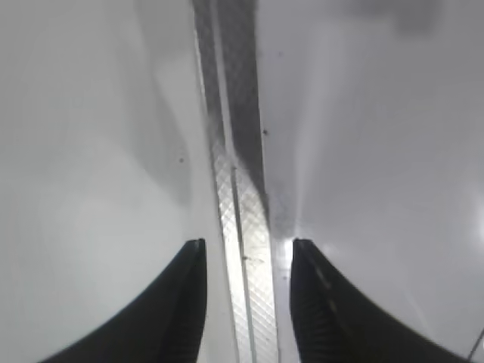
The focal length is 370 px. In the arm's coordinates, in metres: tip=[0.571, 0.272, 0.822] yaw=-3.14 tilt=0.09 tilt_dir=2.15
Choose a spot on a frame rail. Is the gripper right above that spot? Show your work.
Frame rail: pixel (242, 190)
Where the gripper would land: (246, 233)
Error right in the image ≈ -0.002 m
Error up in the image ≈ 0.019 m
Image right, in the arm's axes = (cos(yaw), sin(yaw)) = (cos(-3.14), sin(-3.14)) = (-1.000, -0.002)
Image up, in the arm's axes = (-sin(yaw), cos(yaw)) = (0.002, -1.000)
Move = error right × image right + error up × image up = -0.002 × (-1.000, -0.002) + 0.019 × (0.002, -1.000) = (0.002, -0.019) m
Target = tip + move = (0.571, 0.272) + (0.002, -0.019) = (0.573, 0.253) m
Length of the move = √(0.002² + (-0.019)²) = 0.019 m
Lined up (within 0.02 m)? 0.019 < 0.02, so yes
